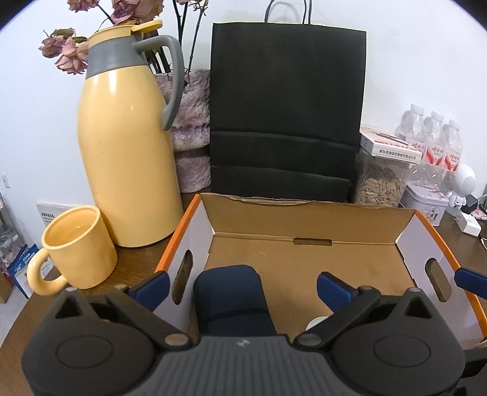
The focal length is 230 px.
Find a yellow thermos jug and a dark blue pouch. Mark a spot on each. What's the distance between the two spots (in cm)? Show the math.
Yellow thermos jug: pixel (128, 146), depth ~ 23.9 cm
Dark blue pouch: pixel (233, 300), depth ~ 20.6 cm
Offset across the image ~ 21.1 cm
Depth offset = 23.9 - 20.6 = 3.3 cm
Straight-line distance = sqrt(offset across the image**2 + depth offset**2) = sqrt(21.1**2 + 3.3**2) = 21.4 cm
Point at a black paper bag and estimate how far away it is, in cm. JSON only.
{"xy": [286, 113], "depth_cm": 33.0}
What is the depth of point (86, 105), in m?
0.20
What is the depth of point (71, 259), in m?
0.21
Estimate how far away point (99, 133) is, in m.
0.22
